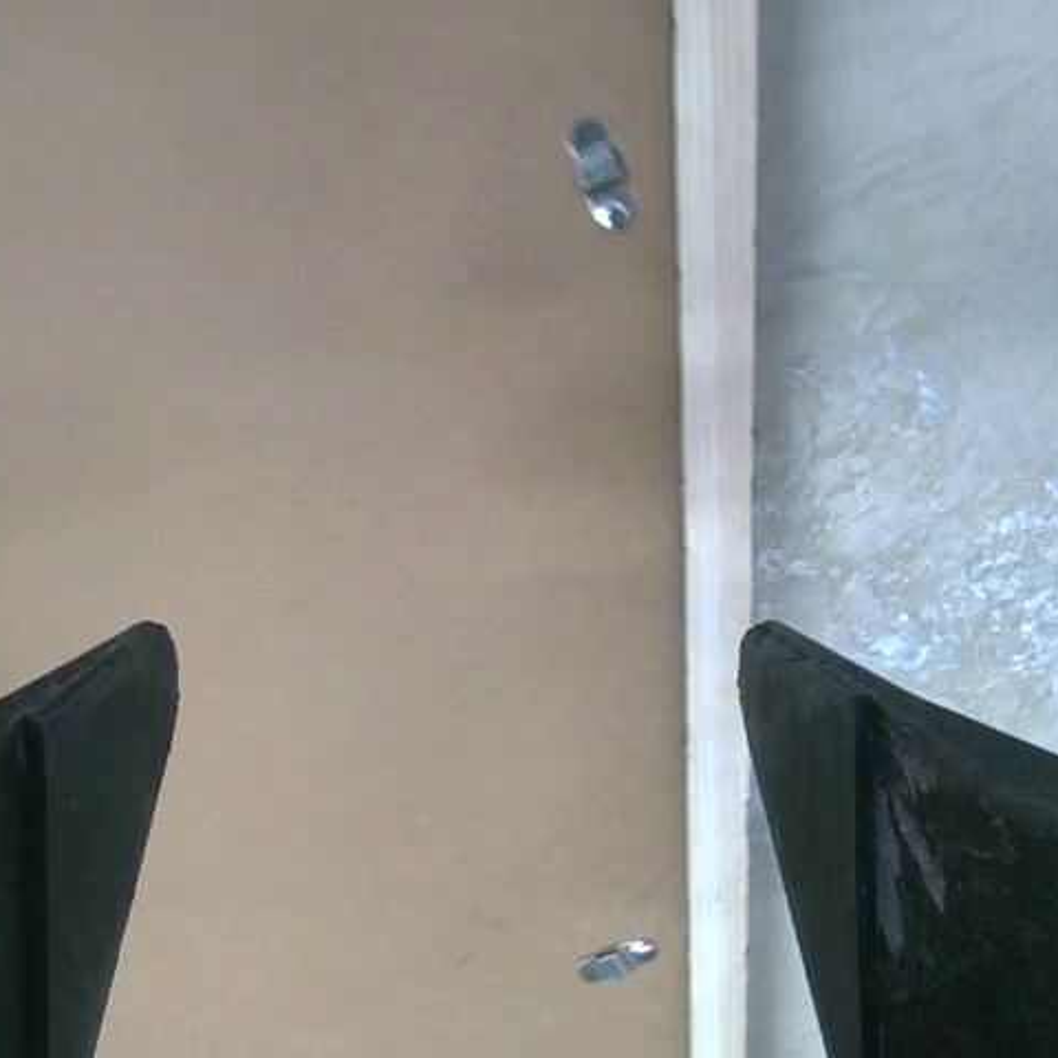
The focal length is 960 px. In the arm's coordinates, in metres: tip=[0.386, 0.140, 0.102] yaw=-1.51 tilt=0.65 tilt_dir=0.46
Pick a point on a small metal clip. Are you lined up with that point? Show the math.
Small metal clip: pixel (589, 144)
Going straight down, the gripper lands at: (565, 501)
Error right in the picture ~ 0.003 m
Error up in the picture ~ 0.080 m
Picture right, in the arm's axes = (cos(yaw), sin(yaw)) = (cos(-1.51), sin(-1.51)) = (0.061, -0.998)
Picture up, in the arm's axes = (-sin(yaw), cos(yaw)) = (0.998, 0.061)
Move = error right * picture right + error up * picture up = 0.003 * (0.061, -0.998) + 0.080 * (0.998, 0.061) = (0.080, 0.002) m
Target = tip + move = (0.386, 0.140) + (0.080, 0.002) = (0.466, 0.142) m
Distance to move = sqrt(0.080**2 + 0.002**2) = 0.080 m
Lined up (within 0.02 m)? 0.080 >= 0.02, so no
